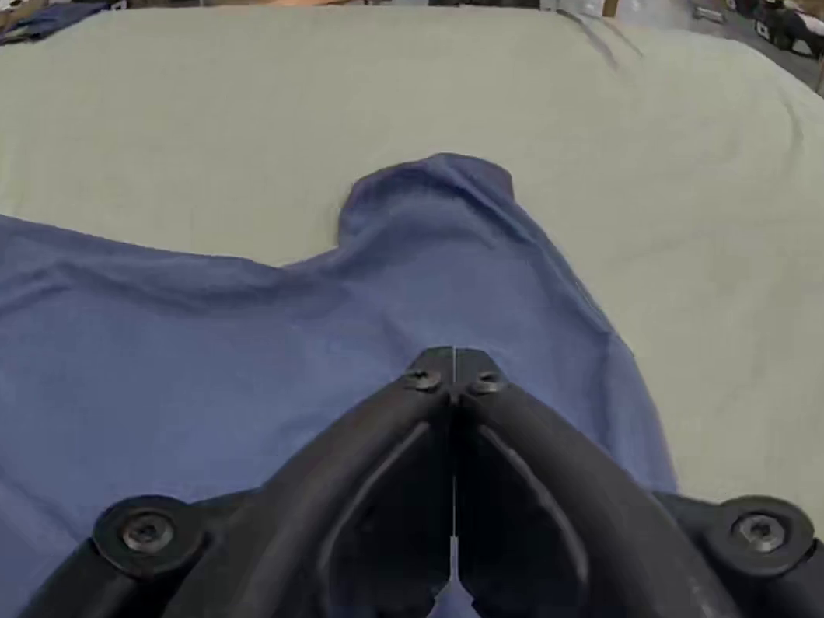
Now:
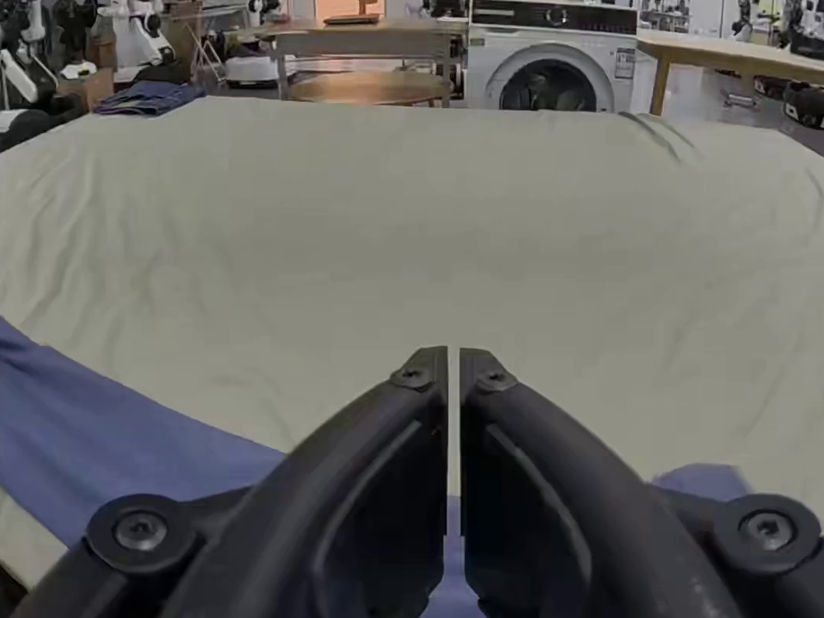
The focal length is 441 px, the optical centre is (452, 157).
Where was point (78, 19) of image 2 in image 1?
out of view
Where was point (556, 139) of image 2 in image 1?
[465, 37]
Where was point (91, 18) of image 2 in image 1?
out of view
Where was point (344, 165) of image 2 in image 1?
[196, 76]
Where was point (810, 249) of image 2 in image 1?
[783, 202]
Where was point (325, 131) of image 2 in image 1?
[199, 38]
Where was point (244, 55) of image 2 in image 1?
out of view
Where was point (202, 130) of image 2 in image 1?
[77, 50]
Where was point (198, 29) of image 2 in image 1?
out of view
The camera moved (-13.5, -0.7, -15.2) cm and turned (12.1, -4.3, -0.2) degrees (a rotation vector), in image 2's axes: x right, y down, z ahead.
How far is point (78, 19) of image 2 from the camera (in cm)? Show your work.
In image 1: out of view, so can't triangulate
Depth by eye ≈ 326.8 cm
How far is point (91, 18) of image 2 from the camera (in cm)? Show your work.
In image 1: out of view, so can't triangulate
Depth by eye ≈ 328.9 cm
